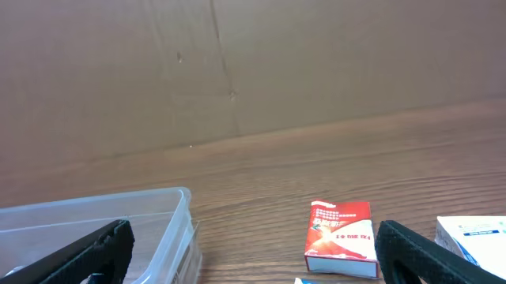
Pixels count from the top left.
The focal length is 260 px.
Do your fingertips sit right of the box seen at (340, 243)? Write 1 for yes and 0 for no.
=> 0
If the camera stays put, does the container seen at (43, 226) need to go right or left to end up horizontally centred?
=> Right.
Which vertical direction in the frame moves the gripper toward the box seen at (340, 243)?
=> Down.
